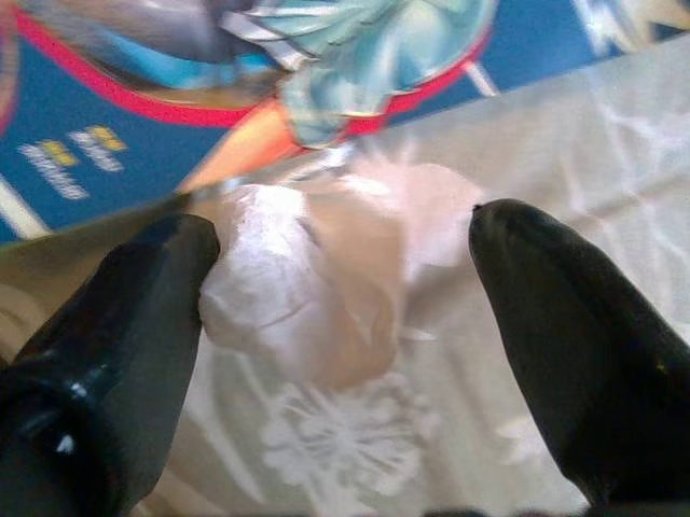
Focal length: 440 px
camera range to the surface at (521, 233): 80mm.
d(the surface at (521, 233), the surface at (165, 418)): 70mm.
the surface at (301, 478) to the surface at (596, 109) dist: 161mm.
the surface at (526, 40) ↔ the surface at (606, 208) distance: 74mm.
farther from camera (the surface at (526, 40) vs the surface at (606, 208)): The surface at (606, 208).
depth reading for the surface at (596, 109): 146mm.
